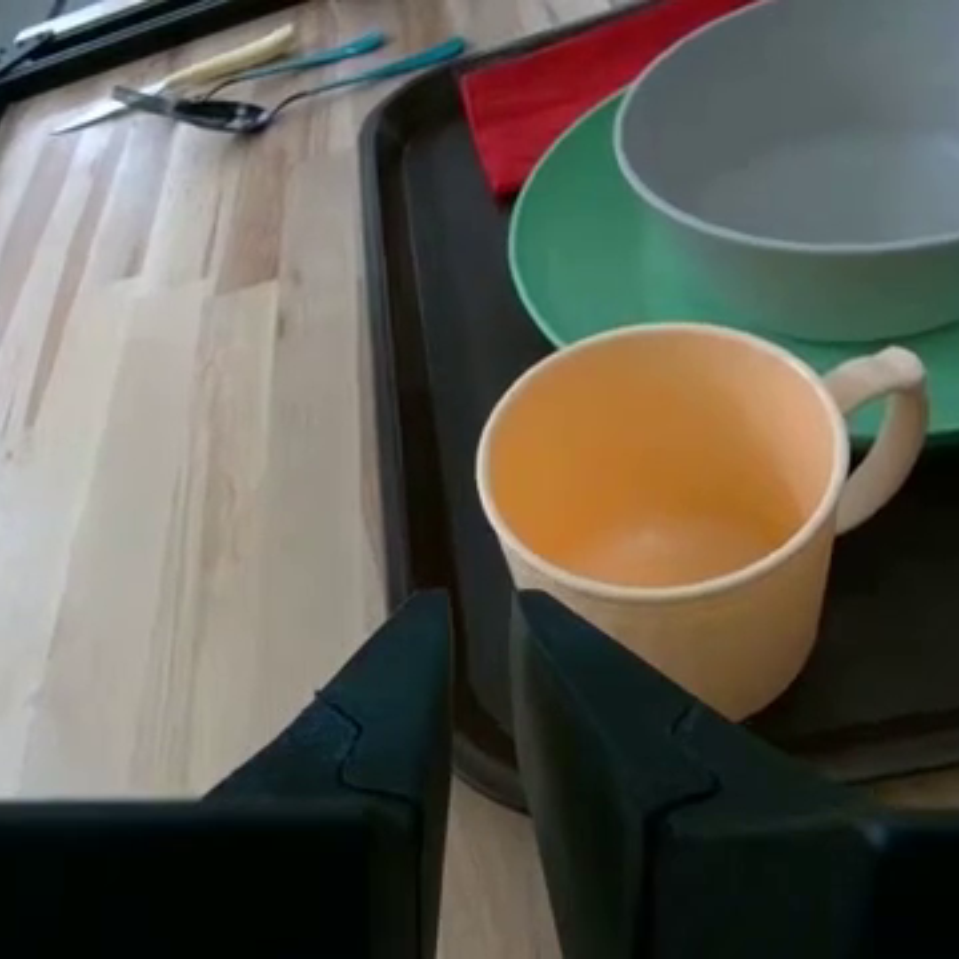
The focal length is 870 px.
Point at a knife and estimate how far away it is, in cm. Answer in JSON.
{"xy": [265, 49], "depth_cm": 66.2}
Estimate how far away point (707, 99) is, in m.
0.338
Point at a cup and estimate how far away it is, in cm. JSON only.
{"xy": [675, 494], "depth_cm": 26.1}
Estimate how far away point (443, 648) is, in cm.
8.9
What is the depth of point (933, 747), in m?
0.218
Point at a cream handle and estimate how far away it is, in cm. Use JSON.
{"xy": [875, 374], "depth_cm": 21.3}
